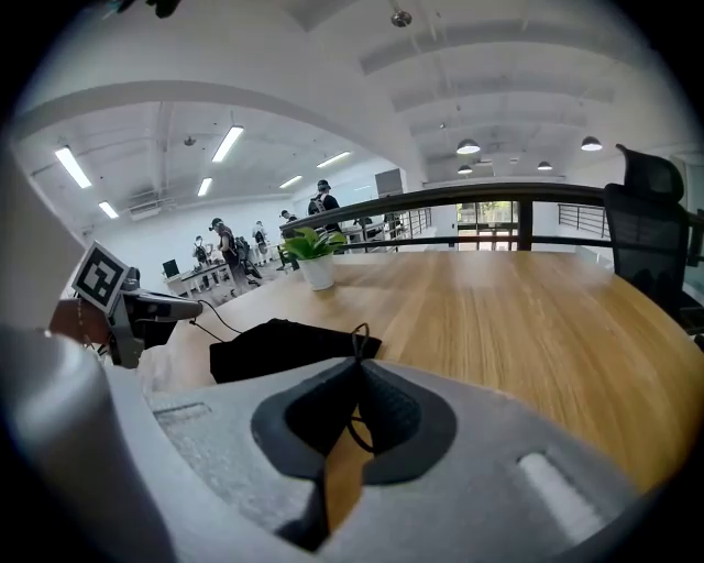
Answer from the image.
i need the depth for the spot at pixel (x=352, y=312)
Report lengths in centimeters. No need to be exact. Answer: Close to 33cm.
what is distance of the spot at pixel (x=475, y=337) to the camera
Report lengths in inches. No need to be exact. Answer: About 8in from the camera.
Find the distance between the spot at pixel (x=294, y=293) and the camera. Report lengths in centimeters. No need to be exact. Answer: Around 49cm.
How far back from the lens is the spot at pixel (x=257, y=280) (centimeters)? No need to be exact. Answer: Around 365cm.
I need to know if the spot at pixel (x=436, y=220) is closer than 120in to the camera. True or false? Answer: False.
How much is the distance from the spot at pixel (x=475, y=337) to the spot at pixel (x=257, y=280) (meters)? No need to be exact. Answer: It's about 4.27m.
